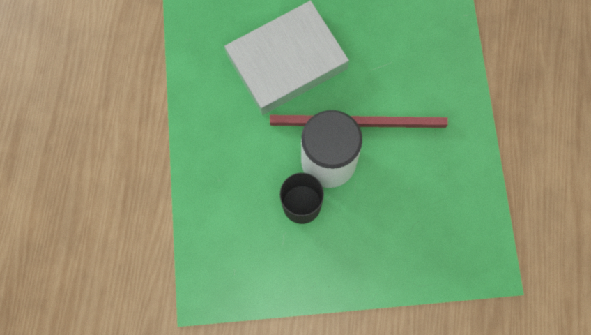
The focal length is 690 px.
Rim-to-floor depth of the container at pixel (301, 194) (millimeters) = 63
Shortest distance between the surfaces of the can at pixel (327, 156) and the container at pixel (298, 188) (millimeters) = 5
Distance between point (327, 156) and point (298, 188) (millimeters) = 114
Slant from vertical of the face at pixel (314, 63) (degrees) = 90
